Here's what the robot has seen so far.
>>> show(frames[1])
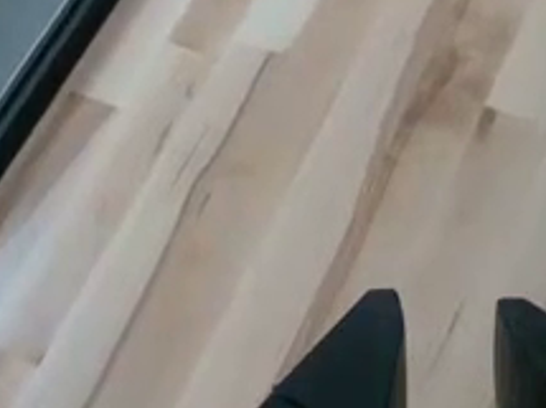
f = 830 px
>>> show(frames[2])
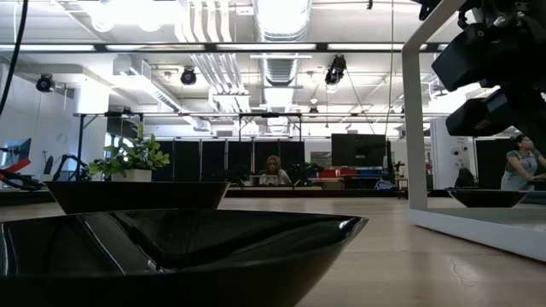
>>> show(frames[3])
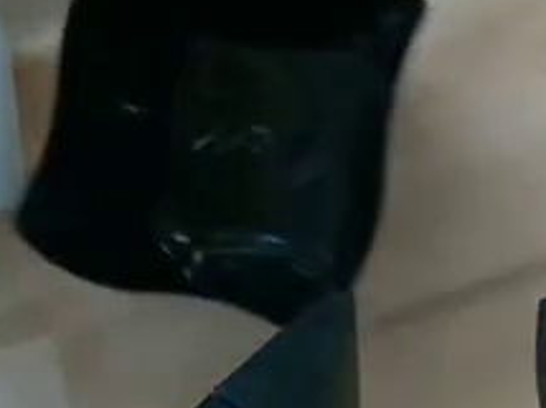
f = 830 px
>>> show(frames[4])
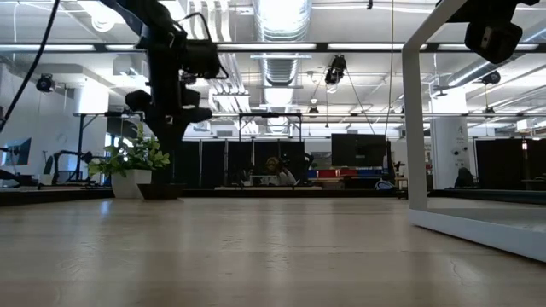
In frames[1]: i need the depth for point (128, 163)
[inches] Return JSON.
{"answer_in": 20.6}
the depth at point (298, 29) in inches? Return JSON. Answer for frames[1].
{"answer_in": 20.9}
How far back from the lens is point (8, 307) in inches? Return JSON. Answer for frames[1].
{"answer_in": 19.8}
